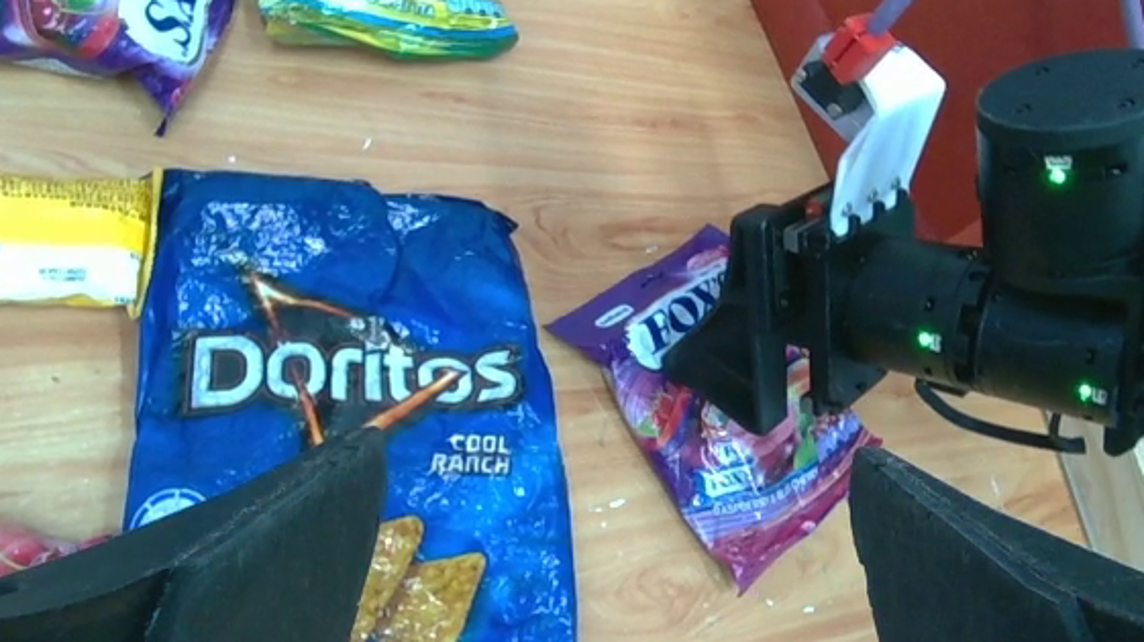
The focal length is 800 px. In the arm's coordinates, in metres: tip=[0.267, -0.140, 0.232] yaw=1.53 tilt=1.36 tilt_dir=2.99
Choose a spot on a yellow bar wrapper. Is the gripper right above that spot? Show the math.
Yellow bar wrapper: at (37, 241)
Spot straight below the gripper: (389, 595)
Gap right in the picture ≈ -0.149 m
Gap up in the picture ≈ 0.113 m
Picture right, in the arm's axes = (cos(yaw), sin(yaw)) = (cos(1.53), sin(1.53)) = (0.041, 0.999)
Picture up, in the arm's axes = (-sin(yaw), cos(yaw)) = (-0.999, 0.041)
Move = gap right × picture right + gap up × picture up = -0.149 × (0.041, 0.999) + 0.113 × (-0.999, 0.041) = (-0.119, -0.144) m
Goal = tip + move = (0.267, -0.140) + (-0.119, -0.144) = (0.148, -0.284) m
Distance to move = √((-0.119)² + (-0.144)²) = 0.187 m
Lined up (within 0.02 m)? 0.187 ≥ 0.02, so no
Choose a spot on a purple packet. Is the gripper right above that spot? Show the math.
Purple packet: at (753, 492)
Spot straight below the gripper: (389, 595)
Gap right in the picture ≈ 0.181 m
Gap up in the picture ≈ 0.072 m
Picture right, in the arm's axes = (cos(yaw), sin(yaw)) = (cos(1.53), sin(1.53)) = (0.041, 0.999)
Picture up, in the arm's axes = (-sin(yaw), cos(yaw)) = (-0.999, 0.041)
Move = gap right × picture right + gap up × picture up = 0.181 × (0.041, 0.999) + 0.072 × (-0.999, 0.041) = (-0.065, 0.184) m
Goal = tip + move = (0.267, -0.140) + (-0.065, 0.184) = (0.202, 0.044) m
Distance to move = √((-0.065)² + 0.184²) = 0.195 m
Lined up (within 0.02 m)? 0.195 ≥ 0.02, so no
